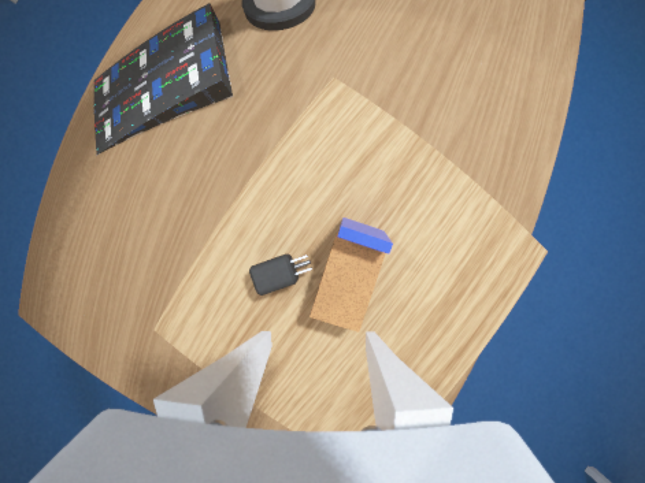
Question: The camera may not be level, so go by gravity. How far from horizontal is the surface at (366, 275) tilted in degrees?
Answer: around 0 deg

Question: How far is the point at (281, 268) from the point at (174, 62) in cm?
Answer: around 26.7 cm

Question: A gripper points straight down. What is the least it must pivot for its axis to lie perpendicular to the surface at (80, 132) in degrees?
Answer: around 0 deg

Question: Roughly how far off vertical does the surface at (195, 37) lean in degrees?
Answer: around 78 deg

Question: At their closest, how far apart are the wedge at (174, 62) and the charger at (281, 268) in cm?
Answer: around 19.0 cm

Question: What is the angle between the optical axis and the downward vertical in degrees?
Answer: around 1 deg

